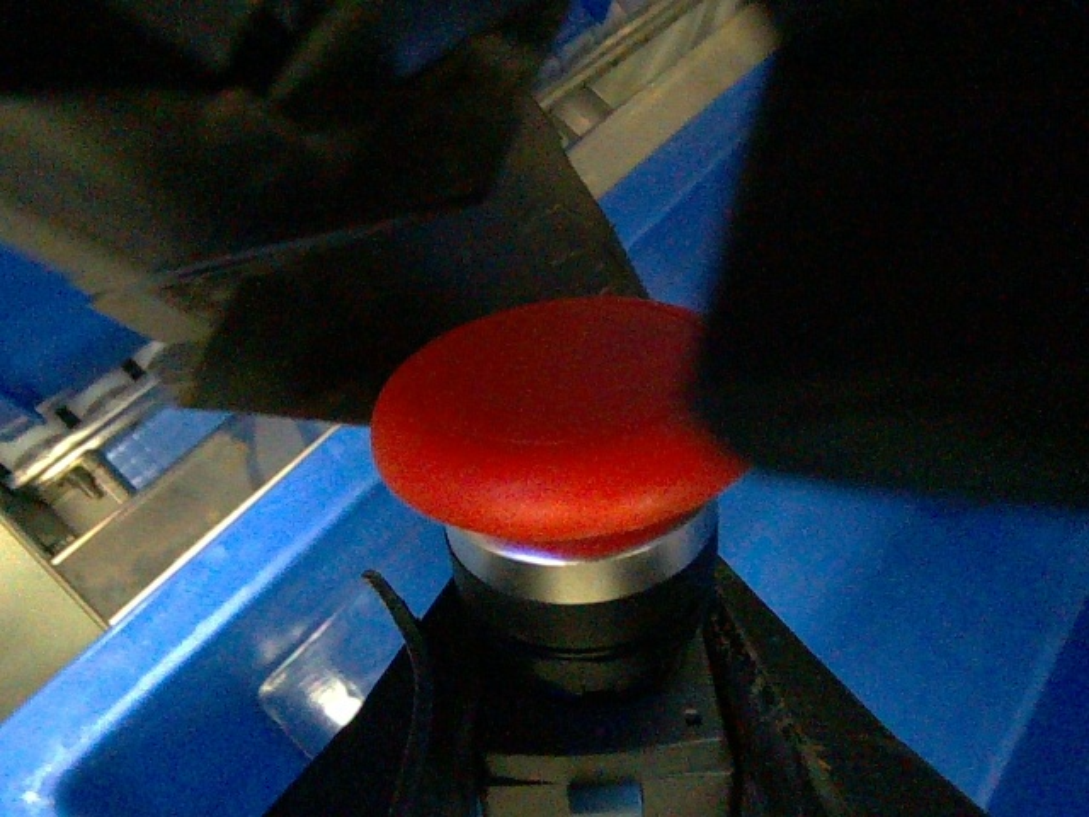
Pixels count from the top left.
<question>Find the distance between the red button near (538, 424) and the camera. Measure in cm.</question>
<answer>6.2 cm</answer>
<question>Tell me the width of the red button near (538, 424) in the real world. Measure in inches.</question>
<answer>1.2 in</answer>
